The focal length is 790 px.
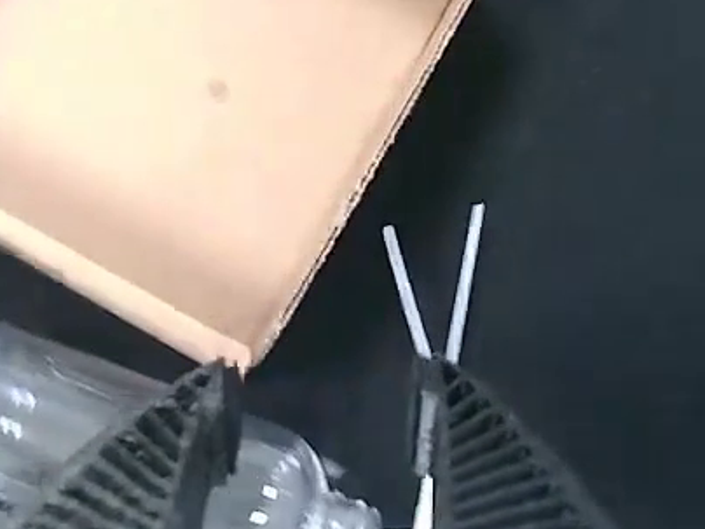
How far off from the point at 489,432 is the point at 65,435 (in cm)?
11.3

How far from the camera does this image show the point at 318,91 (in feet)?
0.815

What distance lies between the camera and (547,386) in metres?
0.242

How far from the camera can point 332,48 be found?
252 mm

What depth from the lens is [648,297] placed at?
0.827 feet

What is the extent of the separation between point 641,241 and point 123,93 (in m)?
0.168

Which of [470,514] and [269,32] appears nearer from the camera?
[470,514]

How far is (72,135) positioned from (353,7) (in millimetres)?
97

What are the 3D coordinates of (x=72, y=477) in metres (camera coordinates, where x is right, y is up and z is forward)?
(-0.035, -0.027, 0.098)

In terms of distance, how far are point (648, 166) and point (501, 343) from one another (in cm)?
7.6

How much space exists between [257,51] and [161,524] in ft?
0.600

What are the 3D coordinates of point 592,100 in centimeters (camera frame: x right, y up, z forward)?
(7.7, 5.3, 26.1)

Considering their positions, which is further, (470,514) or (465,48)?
(465,48)

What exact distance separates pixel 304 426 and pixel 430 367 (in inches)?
4.13

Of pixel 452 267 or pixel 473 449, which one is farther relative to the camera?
pixel 452 267

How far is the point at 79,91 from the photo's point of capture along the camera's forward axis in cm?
23.7

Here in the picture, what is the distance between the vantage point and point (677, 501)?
24.2 cm

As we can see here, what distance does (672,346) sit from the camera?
25.0cm

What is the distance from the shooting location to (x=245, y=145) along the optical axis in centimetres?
24.2

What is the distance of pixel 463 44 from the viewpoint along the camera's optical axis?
258mm

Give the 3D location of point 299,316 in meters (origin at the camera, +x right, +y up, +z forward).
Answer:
(-0.016, -0.016, 0.235)
